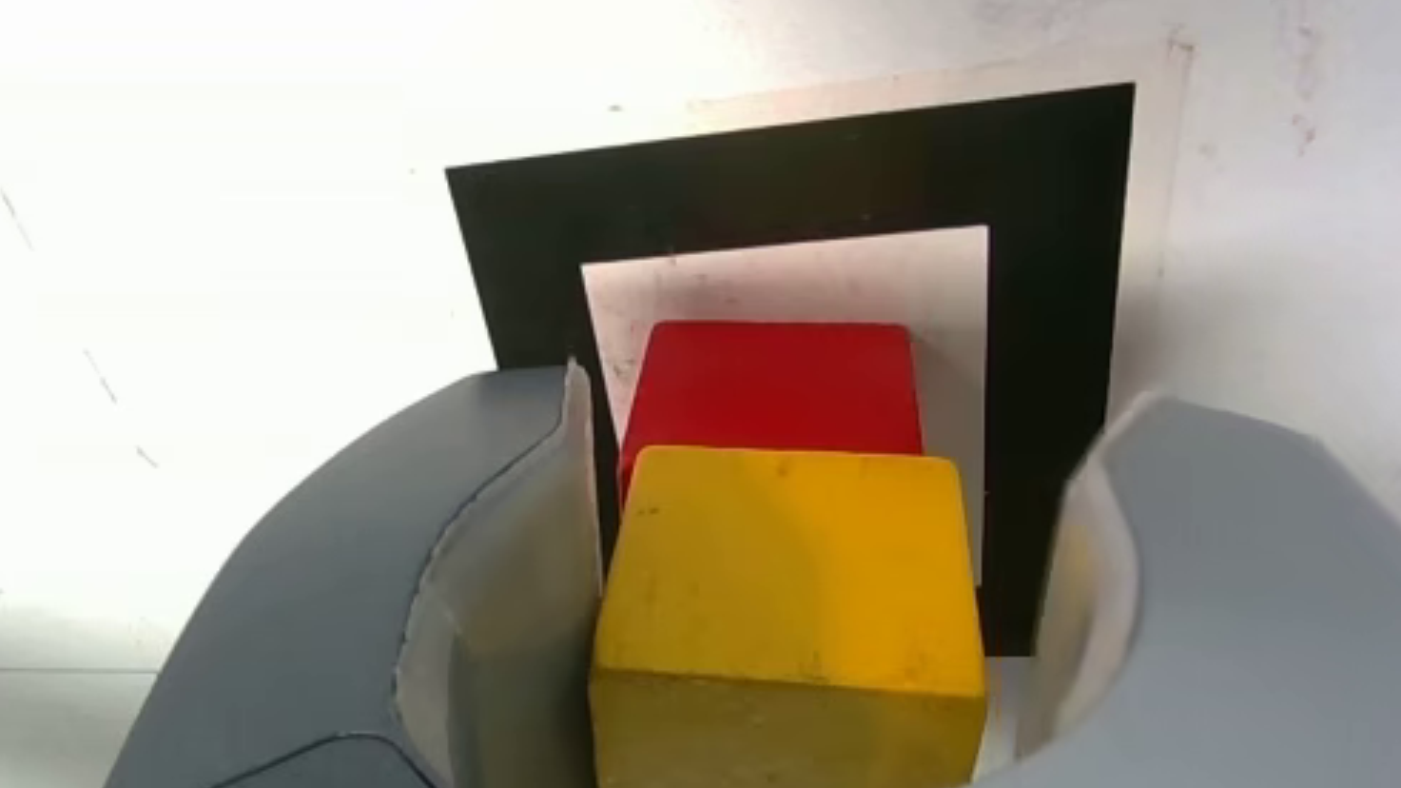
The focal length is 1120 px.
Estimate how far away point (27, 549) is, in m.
0.242
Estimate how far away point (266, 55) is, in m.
0.165
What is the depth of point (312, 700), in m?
0.077
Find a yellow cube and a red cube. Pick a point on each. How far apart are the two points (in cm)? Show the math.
Yellow cube: at (791, 652), depth ≈ 11.4 cm
Red cube: at (777, 386), depth ≈ 16.2 cm
Offset across the image ≈ 3.2 cm
Depth offset = 16.2 − 11.4 = 4.8 cm
Distance = √(offset across the image² + depth offset²) = √(3.2² + 4.8²) = 5.8 cm
